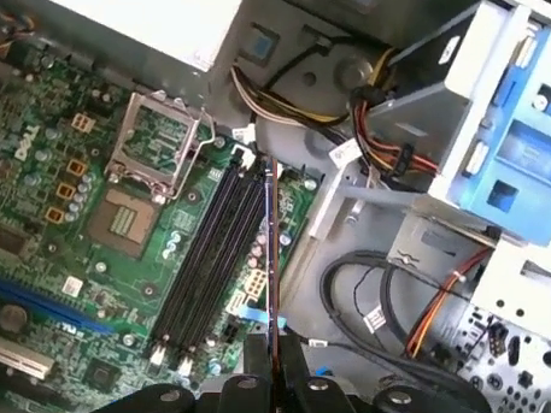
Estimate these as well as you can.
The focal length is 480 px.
Point (455, 222) nearer to the lens than point (71, 357)?
Answer: yes
Camera-wise, point (40, 89) or point (176, 54), which is closer? Reply in plain English.
Answer: It's point (176, 54).
how about point (229, 161), is it farther than 60 centimeters from the camera
Answer: no
